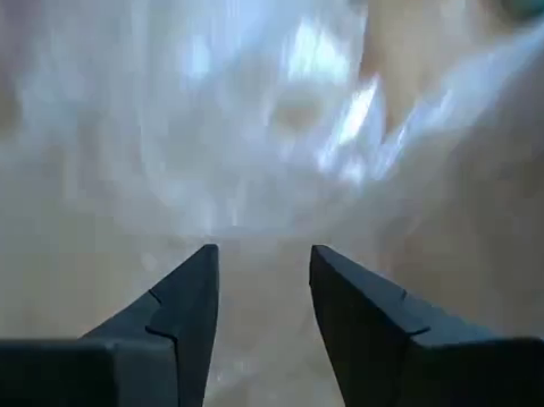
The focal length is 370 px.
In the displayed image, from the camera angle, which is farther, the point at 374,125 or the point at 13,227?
the point at 374,125

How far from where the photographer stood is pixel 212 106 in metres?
0.23

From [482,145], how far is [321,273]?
196mm

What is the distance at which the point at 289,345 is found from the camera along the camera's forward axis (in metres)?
0.17

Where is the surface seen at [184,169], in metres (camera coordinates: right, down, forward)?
(-0.050, -0.019, 0.206)

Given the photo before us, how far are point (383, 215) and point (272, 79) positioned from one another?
0.12 meters

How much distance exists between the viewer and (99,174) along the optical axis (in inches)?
7.69

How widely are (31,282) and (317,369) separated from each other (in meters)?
0.14

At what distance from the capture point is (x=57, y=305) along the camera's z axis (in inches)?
6.28

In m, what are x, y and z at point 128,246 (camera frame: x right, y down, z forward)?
(-0.072, 0.022, 0.179)

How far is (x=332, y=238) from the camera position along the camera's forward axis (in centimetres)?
20.0

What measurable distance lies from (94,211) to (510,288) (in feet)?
0.72

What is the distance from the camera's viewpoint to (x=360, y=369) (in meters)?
0.08

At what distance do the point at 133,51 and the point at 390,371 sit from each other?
24.3 cm

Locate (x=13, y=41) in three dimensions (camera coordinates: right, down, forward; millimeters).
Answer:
(-166, -104, 221)

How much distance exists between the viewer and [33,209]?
0.18 m

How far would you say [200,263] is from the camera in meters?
0.09

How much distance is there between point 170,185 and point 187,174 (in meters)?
0.01

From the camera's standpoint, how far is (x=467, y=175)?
23.2 cm
